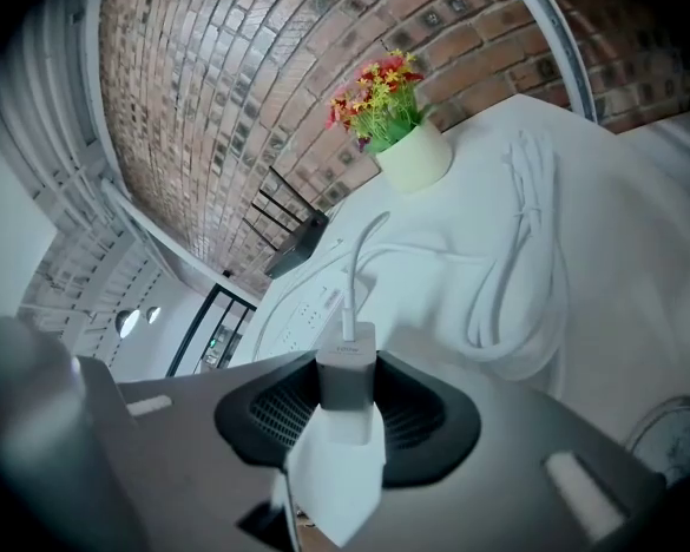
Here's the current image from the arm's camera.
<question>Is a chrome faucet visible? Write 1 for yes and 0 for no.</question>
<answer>0</answer>
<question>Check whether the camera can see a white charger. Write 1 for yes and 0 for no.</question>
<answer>1</answer>
